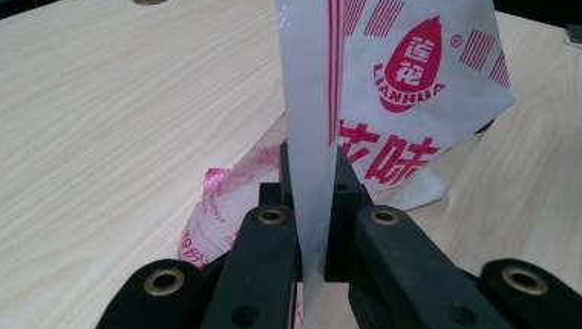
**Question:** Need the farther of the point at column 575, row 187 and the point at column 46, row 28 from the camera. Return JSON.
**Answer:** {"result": "point at column 46, row 28"}

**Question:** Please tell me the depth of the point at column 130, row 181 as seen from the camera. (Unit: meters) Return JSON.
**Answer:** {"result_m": 0.229}

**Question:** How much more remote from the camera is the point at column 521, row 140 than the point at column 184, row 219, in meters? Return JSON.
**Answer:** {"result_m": 0.052}

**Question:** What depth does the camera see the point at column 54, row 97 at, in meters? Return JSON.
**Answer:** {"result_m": 0.290}

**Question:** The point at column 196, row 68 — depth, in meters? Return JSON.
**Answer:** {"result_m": 0.324}

